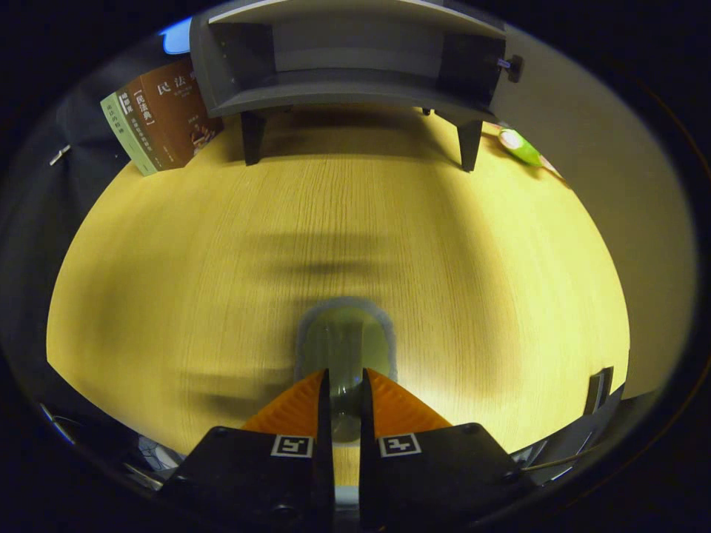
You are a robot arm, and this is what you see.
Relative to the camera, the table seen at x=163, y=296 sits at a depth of 21cm.
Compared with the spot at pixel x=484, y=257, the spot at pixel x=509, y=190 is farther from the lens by 7cm.
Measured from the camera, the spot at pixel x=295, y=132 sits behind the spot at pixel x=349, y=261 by 12cm.
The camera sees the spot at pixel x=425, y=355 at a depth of 20cm.
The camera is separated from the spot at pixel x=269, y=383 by 18cm.
